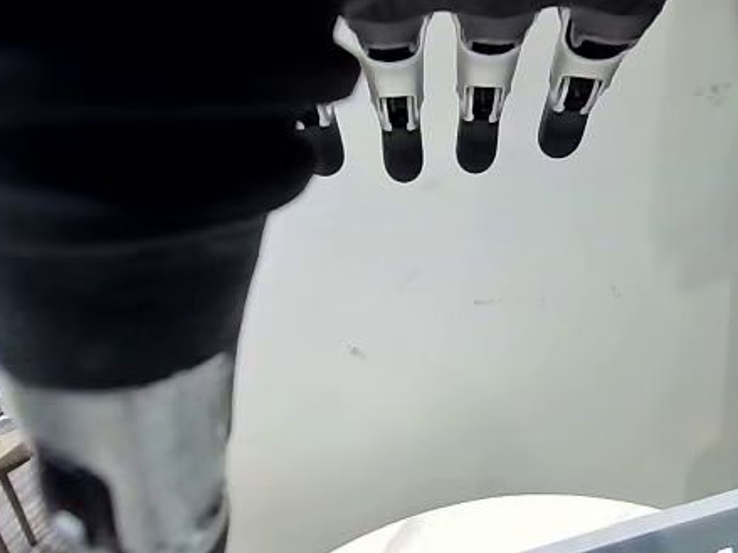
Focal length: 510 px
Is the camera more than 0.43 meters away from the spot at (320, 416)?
yep
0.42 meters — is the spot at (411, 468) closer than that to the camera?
nope
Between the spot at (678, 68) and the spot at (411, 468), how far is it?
roughly 0.69 meters
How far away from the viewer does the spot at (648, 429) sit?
roughly 0.78 meters
